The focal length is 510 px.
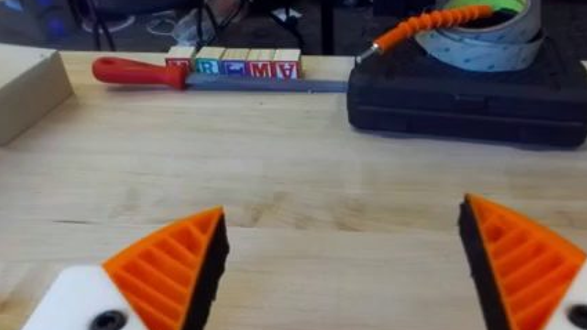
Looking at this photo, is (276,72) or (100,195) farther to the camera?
(276,72)

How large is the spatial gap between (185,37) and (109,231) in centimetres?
267.0

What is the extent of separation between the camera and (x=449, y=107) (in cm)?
46.8

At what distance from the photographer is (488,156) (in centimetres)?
46.5

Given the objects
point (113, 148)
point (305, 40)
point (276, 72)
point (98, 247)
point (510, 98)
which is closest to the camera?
point (98, 247)

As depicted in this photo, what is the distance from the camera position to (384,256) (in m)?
0.376

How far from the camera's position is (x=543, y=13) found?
8.860ft

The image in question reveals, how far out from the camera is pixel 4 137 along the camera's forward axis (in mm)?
525

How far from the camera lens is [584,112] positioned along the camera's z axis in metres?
0.436

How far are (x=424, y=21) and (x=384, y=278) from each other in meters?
0.255

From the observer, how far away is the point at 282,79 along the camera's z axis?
0.589 metres

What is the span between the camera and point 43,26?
3020mm

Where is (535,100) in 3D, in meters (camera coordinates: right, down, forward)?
(0.218, -0.059, 0.441)

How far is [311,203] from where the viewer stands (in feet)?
1.408

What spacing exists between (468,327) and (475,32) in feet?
0.935

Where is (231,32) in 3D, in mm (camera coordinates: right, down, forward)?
(-353, -763, 2975)

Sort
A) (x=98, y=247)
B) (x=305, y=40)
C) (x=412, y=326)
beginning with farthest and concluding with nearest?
(x=305, y=40) → (x=98, y=247) → (x=412, y=326)

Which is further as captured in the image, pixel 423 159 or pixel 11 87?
pixel 11 87

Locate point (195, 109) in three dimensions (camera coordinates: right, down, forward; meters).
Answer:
(-0.106, -0.060, 0.563)

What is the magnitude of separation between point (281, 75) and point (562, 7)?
2.773 metres

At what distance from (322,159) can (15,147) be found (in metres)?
0.303

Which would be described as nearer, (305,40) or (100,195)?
(100,195)

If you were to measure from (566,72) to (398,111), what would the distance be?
0.163 meters
